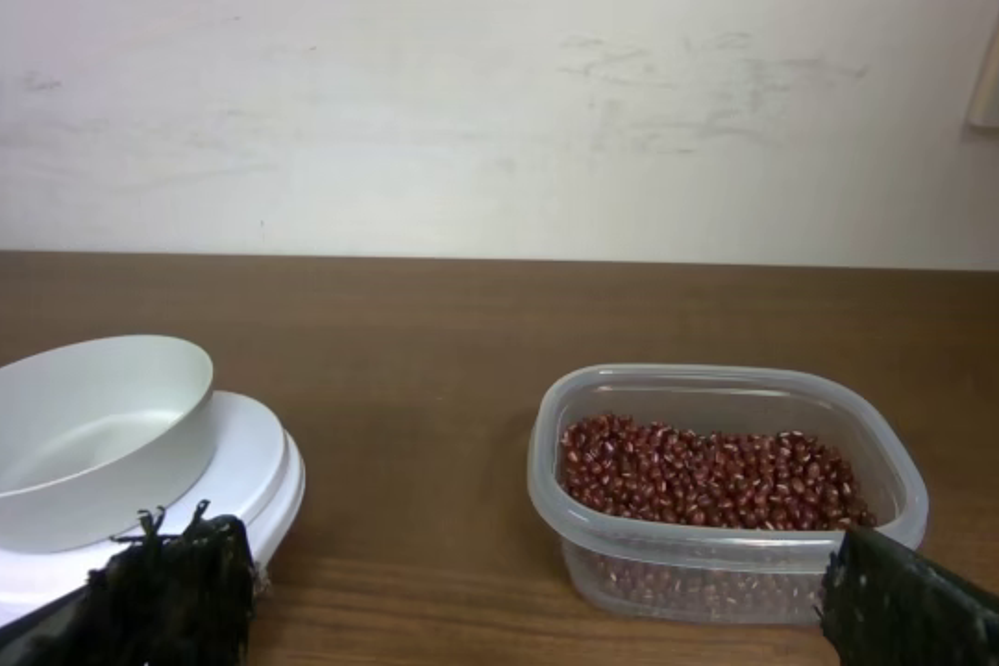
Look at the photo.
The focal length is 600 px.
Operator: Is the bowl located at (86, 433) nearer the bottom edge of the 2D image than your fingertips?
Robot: no
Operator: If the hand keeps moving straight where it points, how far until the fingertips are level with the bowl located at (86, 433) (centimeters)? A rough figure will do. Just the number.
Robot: 19
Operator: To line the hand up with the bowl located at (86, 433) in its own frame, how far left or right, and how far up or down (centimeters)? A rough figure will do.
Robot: 25 to the left and 11 down
